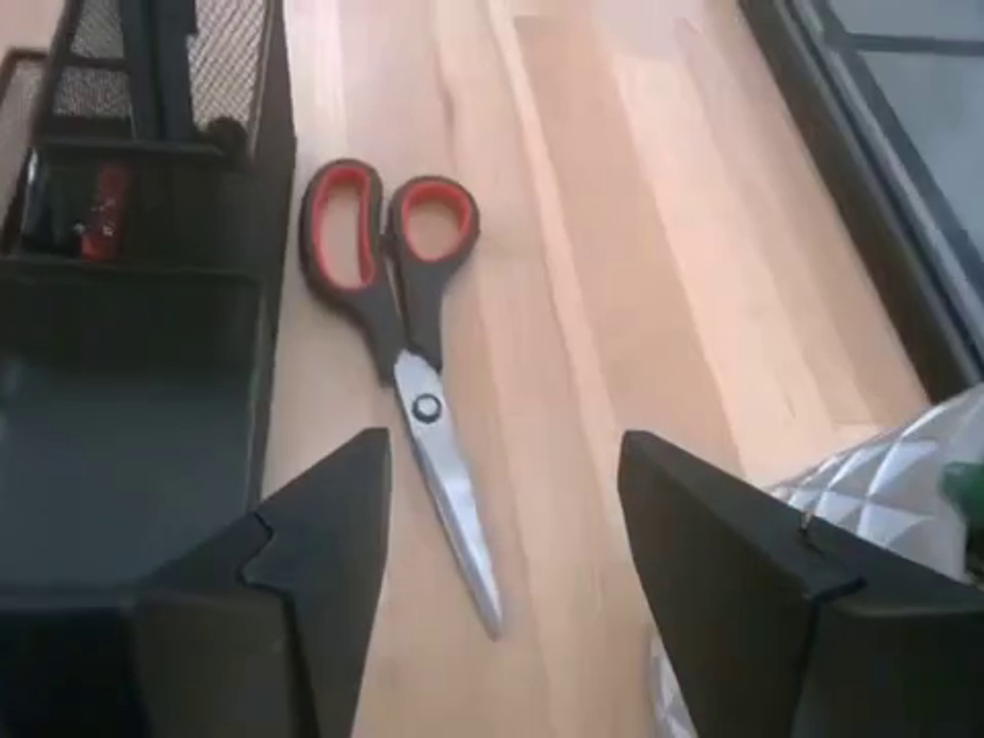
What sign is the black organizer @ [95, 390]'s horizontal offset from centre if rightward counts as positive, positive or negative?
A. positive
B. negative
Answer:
B
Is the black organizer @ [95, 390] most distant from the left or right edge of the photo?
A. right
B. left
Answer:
A
